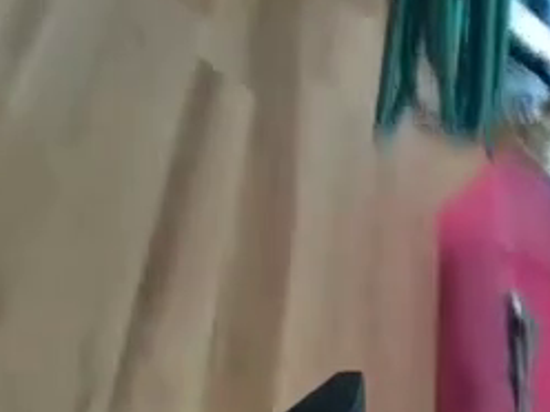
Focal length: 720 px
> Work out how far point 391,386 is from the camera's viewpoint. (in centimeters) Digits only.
45.0
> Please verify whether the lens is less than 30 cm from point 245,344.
No
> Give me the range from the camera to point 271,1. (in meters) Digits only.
0.570
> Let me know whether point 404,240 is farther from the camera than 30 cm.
Yes
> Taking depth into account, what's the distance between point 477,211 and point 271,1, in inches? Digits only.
8.8
